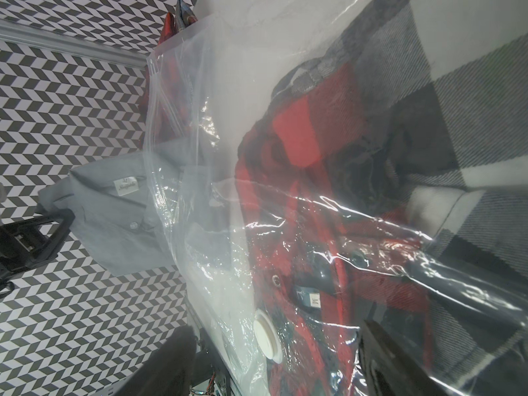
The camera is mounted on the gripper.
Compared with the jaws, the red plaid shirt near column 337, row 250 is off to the right.
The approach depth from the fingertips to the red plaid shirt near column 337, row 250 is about 2.3 inches.
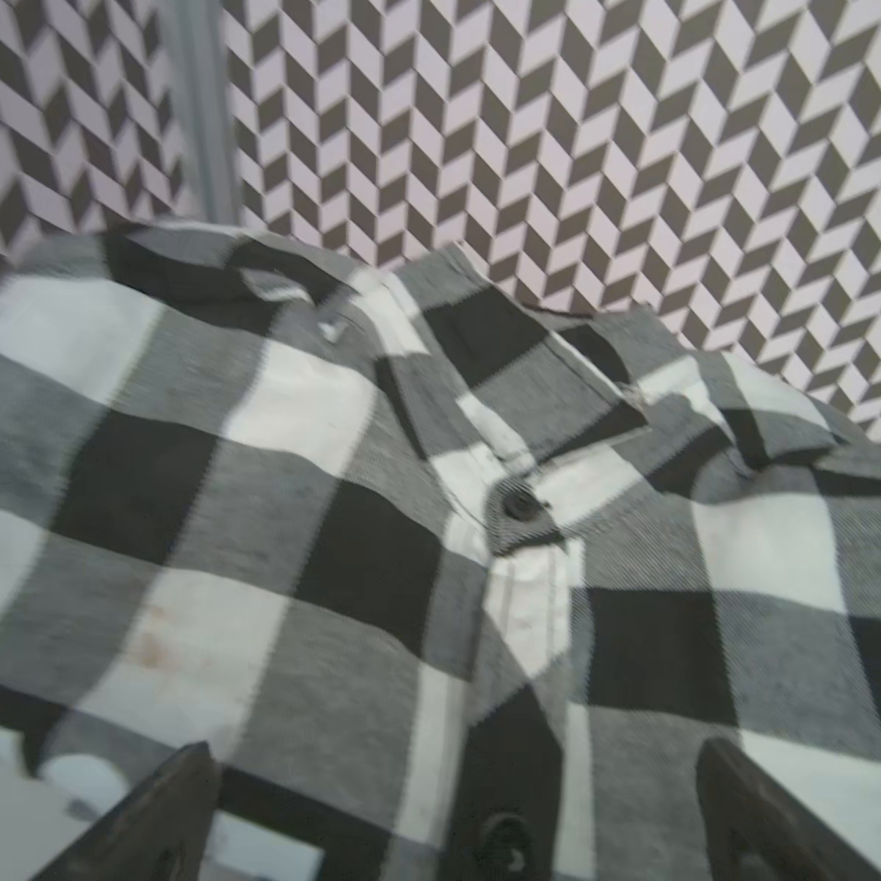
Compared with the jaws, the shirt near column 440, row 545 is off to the right.
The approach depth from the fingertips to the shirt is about 2.3 inches.
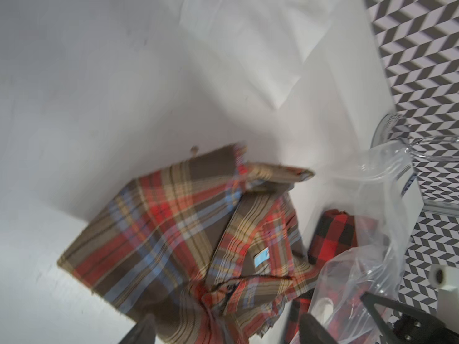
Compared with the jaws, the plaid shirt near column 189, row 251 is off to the left.
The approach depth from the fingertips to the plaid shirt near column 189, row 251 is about 4.6 inches.
